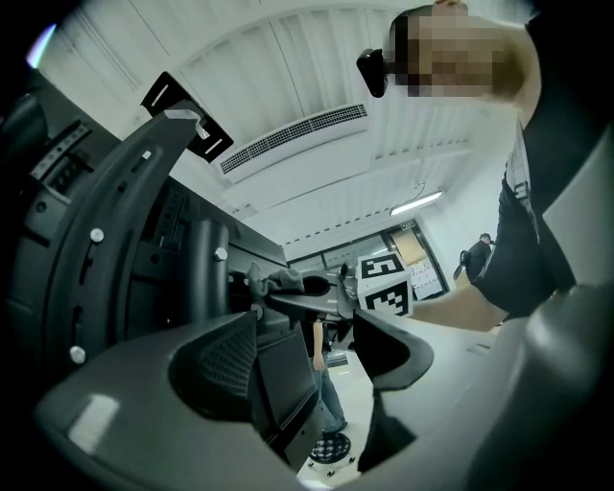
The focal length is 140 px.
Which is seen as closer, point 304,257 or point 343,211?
point 343,211

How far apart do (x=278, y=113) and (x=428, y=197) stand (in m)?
2.754

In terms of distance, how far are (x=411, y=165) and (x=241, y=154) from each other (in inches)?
86.76

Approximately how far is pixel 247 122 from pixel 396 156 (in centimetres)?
193.0

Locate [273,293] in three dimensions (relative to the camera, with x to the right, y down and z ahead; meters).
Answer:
(-0.045, 0.071, 0.194)

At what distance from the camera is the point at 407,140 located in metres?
1.490

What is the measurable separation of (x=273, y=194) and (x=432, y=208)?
3.766m

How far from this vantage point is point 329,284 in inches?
8.42

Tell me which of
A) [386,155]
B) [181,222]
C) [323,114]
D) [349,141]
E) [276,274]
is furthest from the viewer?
[386,155]

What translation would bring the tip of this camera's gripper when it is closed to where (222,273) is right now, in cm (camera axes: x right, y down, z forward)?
(-8.9, -2.4, 1.7)

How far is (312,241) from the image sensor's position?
138.68 inches

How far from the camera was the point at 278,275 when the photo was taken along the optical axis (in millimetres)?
190

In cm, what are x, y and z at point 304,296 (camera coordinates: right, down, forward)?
(-0.2, 7.3, 19.0)

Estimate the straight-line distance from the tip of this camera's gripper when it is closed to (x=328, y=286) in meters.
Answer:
0.105

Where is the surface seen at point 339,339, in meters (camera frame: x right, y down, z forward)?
(0.046, 0.135, 0.179)

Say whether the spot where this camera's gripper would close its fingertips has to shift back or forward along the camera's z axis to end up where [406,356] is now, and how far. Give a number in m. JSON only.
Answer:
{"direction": "back", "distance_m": 0.071}

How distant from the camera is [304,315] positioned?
18.0 centimetres

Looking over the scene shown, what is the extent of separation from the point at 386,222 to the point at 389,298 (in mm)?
3706

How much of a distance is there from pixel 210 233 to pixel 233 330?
108 millimetres

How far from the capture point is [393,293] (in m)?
0.143

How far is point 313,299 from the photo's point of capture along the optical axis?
0.605 feet

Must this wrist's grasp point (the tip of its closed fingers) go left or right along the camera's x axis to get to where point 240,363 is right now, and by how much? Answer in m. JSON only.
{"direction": "left", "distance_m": 0.044}

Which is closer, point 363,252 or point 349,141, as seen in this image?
point 349,141

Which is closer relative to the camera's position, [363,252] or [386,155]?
[386,155]

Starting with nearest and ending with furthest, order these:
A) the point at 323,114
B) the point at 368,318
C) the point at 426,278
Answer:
the point at 368,318 → the point at 323,114 → the point at 426,278

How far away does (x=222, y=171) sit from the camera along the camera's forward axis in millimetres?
1144

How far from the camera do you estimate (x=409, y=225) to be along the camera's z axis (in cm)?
312.3
